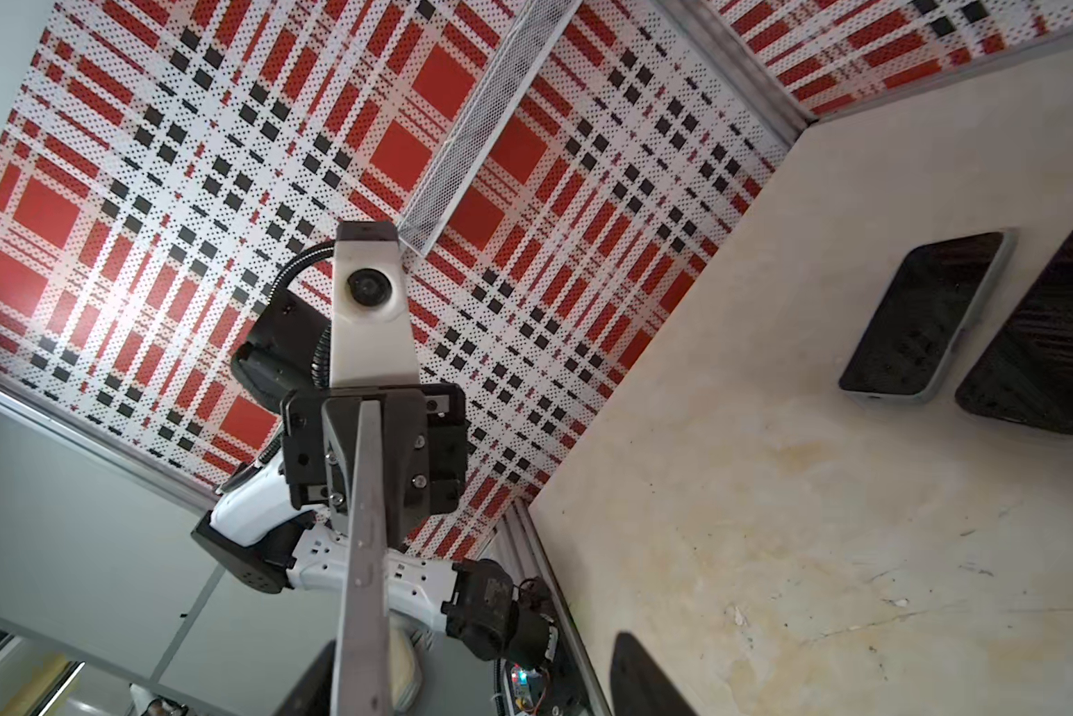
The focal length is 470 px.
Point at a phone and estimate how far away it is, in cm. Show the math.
Location: (940, 287)
Opposite edges: (880, 398), (967, 236)
Span in the image = sqrt((967 - 880)^2 + (398 - 236)^2) = 184 px
Real span: about 15.2 cm
Depth = focal length * real span / span in the image = 470 * 15.2 / 184 = 38.8 cm
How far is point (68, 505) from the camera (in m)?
0.794
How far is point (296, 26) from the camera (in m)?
0.651
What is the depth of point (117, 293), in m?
0.716
